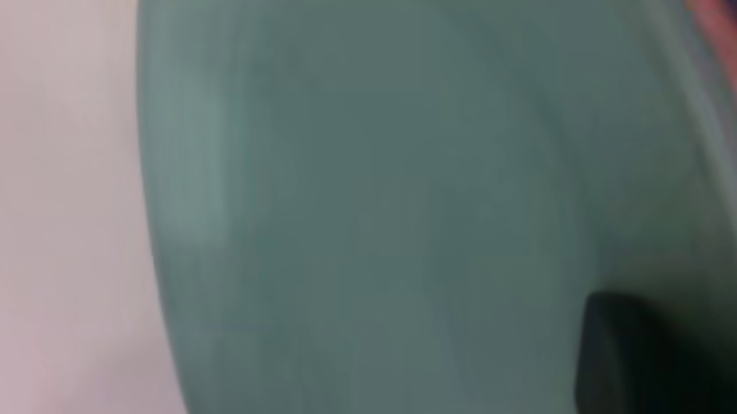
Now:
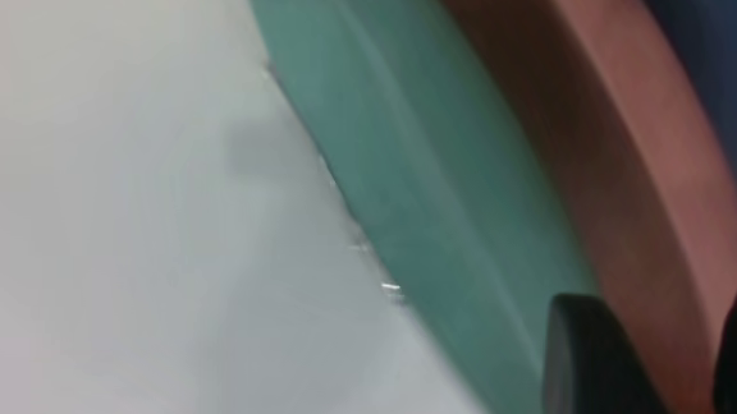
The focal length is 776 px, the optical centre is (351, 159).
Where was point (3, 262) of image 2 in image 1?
[9, 210]
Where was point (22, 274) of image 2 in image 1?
[25, 226]
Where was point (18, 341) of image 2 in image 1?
[2, 295]
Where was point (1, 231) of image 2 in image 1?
[16, 179]
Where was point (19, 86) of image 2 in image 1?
[72, 41]
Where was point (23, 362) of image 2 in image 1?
[2, 317]
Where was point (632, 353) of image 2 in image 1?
on the gripper
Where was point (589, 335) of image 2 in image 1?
on the gripper
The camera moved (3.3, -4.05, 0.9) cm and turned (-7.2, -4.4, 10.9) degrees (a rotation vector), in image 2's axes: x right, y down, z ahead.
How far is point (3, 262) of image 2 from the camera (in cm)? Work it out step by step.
Match in image 1: (9, 210)
Lens distortion: small
With the camera's turn undone = (9, 210) rotated by (7.2, 4.4, -10.9) degrees = (85, 169)
Disparity in y = 169 - 262 = -93 px
Pixels from centre = 169 - 159 = 10 px
Depth = (focal length × move down - pixels from centre × move ahead) / disparity = (776 × (-4.05) - 10 × 0.9) / (-93) = (-3142.8 - 9) / (-93) = -3151.8 / (-93) = 33.9 cm
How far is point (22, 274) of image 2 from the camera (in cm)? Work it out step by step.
Match in image 1: (25, 226)
Lens distortion: small
With the camera's turn undone = (25, 226) rotated by (7.2, 4.4, -10.9) degrees = (104, 181)
Disparity in y = 181 - 274 = -93 px
Pixels from centre = 181 - 159 = 22 px
Depth = (focal length × move down - pixels from centre × move ahead) / disparity = (776 × (-4.05) - 22 × 0.9) / (-93) = (-3142.8 - 19.8) / (-93) = -3162.6 / (-93) = 34.0 cm
